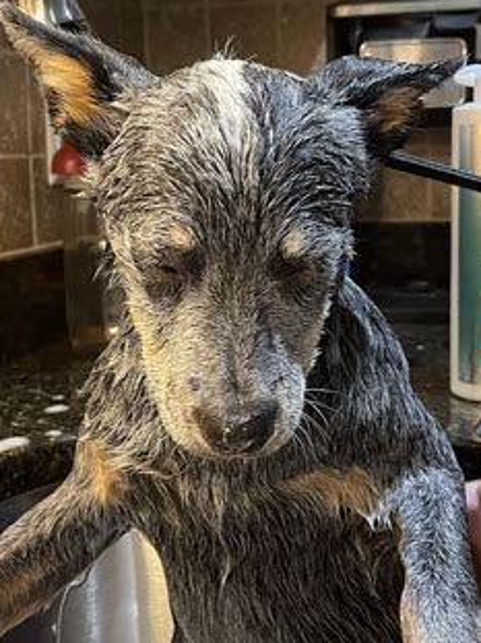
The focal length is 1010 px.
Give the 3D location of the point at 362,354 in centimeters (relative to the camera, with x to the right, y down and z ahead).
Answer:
(8, 2, 70)

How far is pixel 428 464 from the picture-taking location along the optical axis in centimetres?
70

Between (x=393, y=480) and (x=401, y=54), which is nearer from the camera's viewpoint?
(x=393, y=480)

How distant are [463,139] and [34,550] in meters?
0.73

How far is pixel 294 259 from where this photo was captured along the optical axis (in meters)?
0.61

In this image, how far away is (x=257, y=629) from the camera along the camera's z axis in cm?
71

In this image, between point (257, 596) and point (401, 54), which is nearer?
point (257, 596)

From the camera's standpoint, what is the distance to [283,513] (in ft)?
2.25

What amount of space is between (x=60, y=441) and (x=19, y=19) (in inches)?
20.0

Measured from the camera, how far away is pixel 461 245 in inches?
47.8

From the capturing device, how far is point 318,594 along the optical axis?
28.0 inches

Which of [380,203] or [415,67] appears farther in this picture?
[380,203]

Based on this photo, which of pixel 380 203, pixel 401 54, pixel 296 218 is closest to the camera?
pixel 296 218

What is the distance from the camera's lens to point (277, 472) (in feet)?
2.20

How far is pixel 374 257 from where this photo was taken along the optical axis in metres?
2.14

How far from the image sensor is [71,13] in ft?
2.40

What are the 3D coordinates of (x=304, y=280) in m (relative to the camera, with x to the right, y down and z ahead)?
(0.04, -0.03, 0.63)

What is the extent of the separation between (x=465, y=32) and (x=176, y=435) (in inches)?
54.4

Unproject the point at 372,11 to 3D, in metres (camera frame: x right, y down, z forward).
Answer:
(0.23, -0.55, 1.78)

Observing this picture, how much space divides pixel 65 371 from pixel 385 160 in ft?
2.32

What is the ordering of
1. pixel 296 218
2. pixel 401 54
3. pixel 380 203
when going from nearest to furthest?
1. pixel 296 218
2. pixel 401 54
3. pixel 380 203

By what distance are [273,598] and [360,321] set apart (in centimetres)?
20

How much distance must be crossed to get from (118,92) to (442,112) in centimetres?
133
